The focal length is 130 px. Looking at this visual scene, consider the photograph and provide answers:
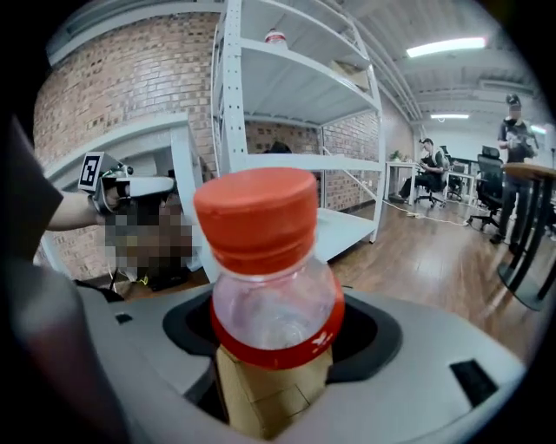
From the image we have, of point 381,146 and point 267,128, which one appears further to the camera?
point 267,128

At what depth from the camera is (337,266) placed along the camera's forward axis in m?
0.744

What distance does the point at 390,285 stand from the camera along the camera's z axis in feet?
1.735

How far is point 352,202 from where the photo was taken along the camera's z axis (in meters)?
1.661

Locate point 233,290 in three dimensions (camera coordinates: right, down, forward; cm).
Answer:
(-2.7, 4.2, 6.8)

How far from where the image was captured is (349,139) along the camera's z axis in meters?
1.379

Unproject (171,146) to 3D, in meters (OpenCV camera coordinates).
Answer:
(-0.288, -0.193, 0.266)

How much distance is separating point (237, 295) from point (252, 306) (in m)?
0.011

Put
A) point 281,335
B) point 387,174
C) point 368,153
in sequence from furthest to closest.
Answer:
point 387,174, point 368,153, point 281,335

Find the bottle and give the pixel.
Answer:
[261,234]

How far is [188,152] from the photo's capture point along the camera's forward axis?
0.962ft

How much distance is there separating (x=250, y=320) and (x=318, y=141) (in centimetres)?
142.8

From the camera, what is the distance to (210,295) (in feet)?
0.256

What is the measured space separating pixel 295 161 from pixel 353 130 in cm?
165.0

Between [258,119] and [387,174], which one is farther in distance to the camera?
[387,174]

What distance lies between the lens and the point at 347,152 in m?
1.409

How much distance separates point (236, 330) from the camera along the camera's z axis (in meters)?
0.062

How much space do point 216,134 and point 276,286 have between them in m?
0.962
